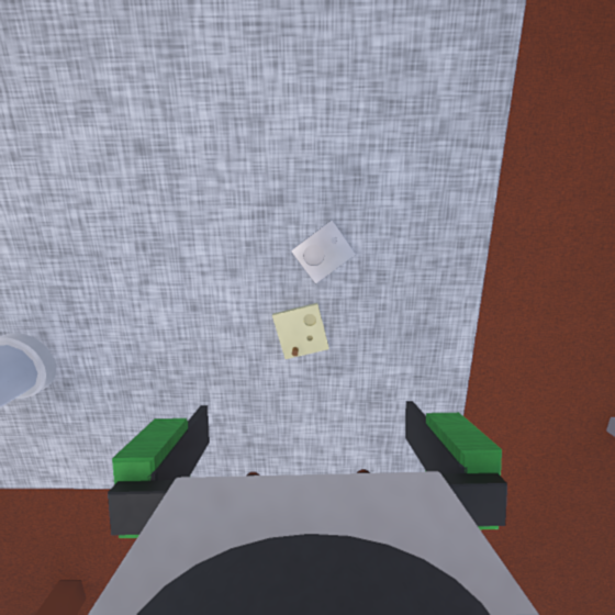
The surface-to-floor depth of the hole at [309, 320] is 0.6 cm.
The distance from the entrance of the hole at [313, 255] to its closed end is 0.5 cm.
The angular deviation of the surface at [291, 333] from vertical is 90°.
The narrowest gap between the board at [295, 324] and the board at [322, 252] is 2.6 cm.
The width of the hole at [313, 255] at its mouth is 2.6 cm.
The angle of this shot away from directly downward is 16°.
